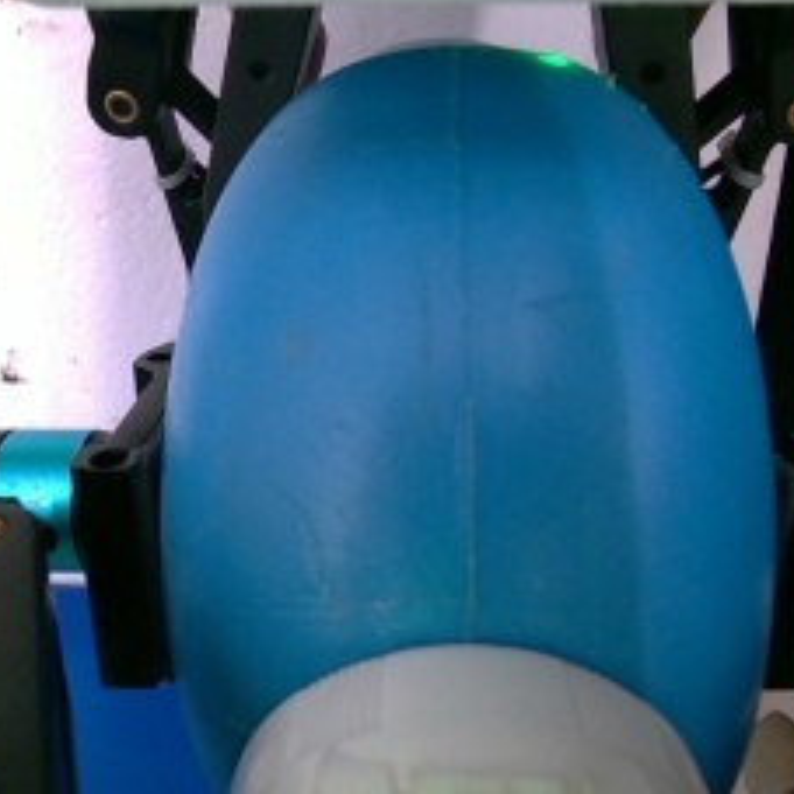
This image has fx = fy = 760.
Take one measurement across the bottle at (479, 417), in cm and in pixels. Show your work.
True size: about 5.7 cm
Edges: (170, 413), (768, 422)
Apparent size = sqrt((768 - 170)^2 + (422 - 413)^2) = 598 px
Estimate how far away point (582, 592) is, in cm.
6.3
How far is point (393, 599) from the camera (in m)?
0.063
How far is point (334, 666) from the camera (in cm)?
6.3
